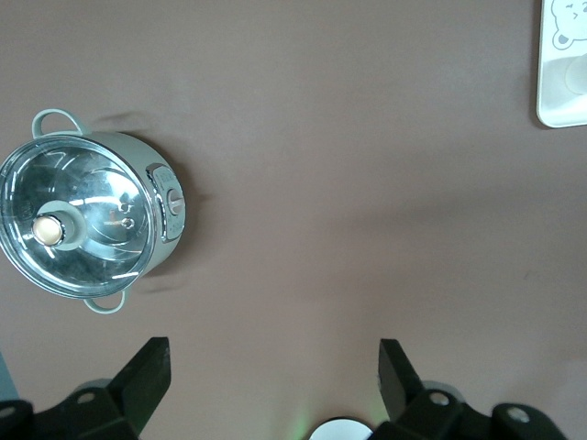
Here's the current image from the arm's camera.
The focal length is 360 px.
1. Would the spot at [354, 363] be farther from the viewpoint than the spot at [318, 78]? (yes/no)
Yes.
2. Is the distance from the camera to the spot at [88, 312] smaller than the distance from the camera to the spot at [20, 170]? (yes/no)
No.
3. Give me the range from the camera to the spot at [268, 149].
Close to 60.3 centimeters.
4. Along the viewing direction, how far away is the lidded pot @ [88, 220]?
Roughly 53.1 centimeters from the viewpoint.
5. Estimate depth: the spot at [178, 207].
56.4 centimeters or so.
